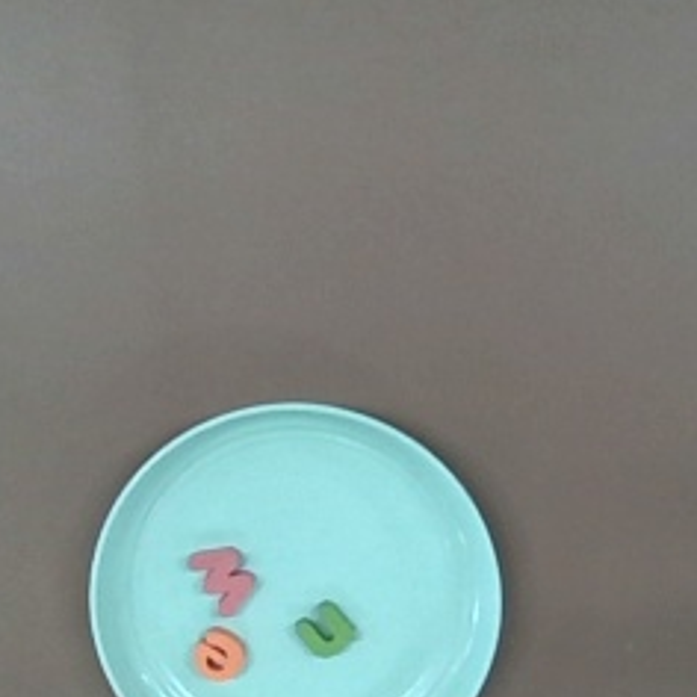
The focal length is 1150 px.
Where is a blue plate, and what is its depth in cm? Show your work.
Location: (338, 509)
Edges: (93, 601), (500, 601)
Size in pixels = 500 - 93 = 407 px
Physical size: about 19.8 cm
Distance from the camera = focal length * physical size / size in pixels = 1150 * 19.8 / 407 = 55.9 cm
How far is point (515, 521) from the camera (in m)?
0.57
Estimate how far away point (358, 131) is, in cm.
53.5
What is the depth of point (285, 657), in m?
0.58
